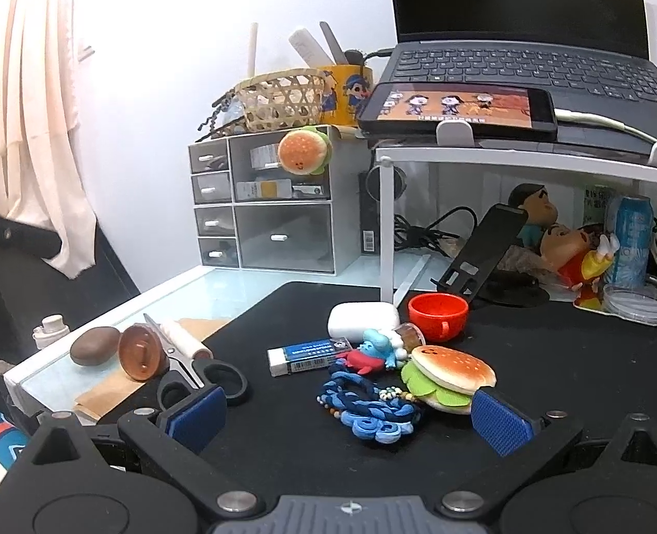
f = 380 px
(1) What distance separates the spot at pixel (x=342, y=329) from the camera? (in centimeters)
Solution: It's about 29.6 centimeters away.
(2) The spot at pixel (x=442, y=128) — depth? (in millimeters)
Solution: Maybe 277 millimeters.
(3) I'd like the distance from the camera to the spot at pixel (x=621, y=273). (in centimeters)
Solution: 35.1 centimeters.
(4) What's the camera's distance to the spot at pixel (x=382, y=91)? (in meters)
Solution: Around 0.335 meters.
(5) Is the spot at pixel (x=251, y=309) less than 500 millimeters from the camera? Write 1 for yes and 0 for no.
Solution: 1
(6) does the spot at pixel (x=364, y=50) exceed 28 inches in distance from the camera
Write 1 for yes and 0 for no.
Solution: 0
